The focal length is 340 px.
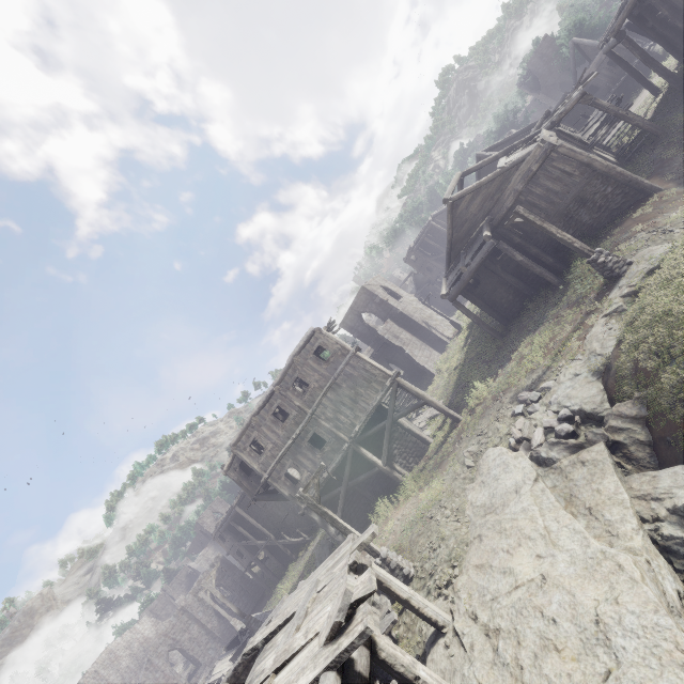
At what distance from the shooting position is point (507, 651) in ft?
21.3

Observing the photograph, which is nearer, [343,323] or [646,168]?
[646,168]

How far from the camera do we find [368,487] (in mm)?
21719

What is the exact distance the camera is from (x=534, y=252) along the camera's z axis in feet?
65.5

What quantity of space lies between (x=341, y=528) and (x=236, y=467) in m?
12.8

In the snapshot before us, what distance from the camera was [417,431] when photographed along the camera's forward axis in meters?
21.8

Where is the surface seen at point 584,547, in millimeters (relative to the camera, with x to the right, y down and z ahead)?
(4913, 4176, 6941)

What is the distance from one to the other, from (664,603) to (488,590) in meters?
3.74

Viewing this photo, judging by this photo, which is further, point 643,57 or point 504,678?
point 643,57

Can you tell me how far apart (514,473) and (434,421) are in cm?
1274

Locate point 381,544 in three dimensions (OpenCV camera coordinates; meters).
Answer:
(1.89, 9.79, 16.53)

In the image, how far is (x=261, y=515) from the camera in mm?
41312

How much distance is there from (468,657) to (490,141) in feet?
206

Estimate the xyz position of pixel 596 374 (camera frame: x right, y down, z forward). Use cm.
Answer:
(867, 111, 1163)

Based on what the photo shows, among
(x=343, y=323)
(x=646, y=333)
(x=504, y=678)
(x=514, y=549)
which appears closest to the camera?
(x=504, y=678)

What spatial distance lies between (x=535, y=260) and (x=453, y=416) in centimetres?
1055

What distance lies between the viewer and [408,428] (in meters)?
21.8

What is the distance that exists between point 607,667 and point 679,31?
33675mm

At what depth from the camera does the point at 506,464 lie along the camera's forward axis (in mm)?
11797

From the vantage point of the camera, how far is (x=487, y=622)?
743 cm

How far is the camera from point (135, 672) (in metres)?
49.1

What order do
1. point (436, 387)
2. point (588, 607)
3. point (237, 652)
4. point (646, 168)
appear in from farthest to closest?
1. point (436, 387)
2. point (237, 652)
3. point (646, 168)
4. point (588, 607)

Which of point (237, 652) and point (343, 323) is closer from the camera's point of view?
point (237, 652)
